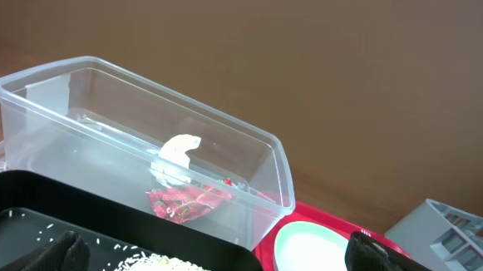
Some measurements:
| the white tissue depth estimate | 0.380 metres |
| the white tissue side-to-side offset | Left: 0.046 metres |
